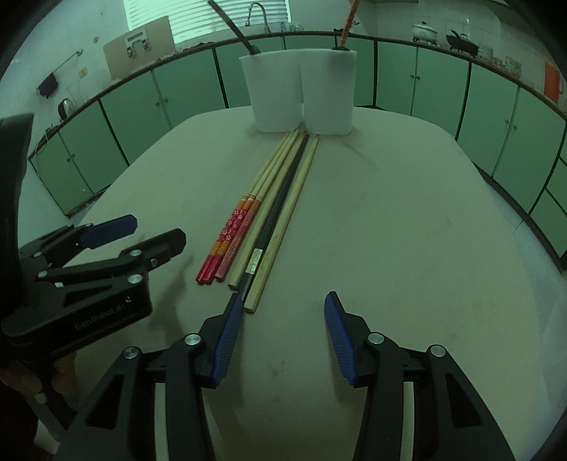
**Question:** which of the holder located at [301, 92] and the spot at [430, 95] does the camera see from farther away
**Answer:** spot at [430, 95]

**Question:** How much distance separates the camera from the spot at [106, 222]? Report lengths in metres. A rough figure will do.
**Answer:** 0.14

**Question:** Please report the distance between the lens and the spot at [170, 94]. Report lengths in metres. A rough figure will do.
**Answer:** 1.08

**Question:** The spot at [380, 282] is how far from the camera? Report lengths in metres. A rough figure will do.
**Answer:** 0.13

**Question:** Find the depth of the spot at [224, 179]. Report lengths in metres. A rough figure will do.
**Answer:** 0.22

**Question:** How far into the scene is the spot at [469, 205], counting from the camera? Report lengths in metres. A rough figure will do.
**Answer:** 0.16

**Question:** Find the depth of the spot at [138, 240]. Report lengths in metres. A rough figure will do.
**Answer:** 0.18

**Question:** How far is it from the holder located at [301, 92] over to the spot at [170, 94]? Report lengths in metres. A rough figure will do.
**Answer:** 1.41

